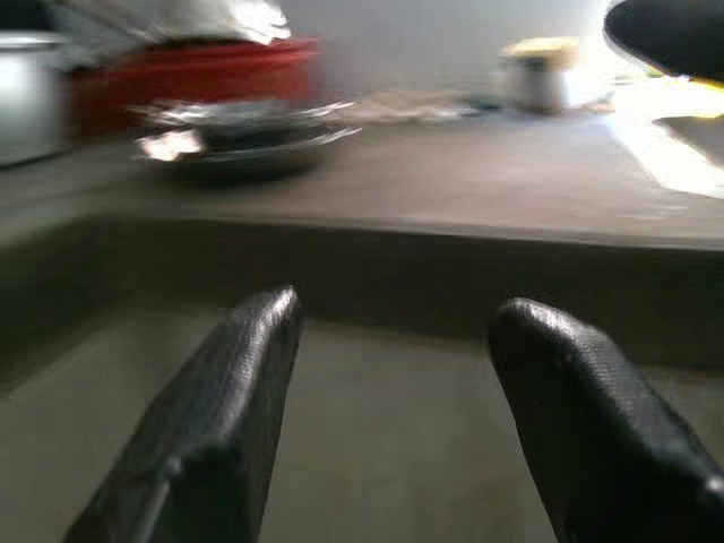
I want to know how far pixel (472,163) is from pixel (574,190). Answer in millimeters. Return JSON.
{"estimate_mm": 111}
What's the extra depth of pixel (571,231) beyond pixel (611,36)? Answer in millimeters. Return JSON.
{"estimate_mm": 116}
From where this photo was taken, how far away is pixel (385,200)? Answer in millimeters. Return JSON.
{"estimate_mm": 338}
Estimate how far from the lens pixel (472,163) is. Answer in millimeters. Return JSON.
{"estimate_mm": 422}
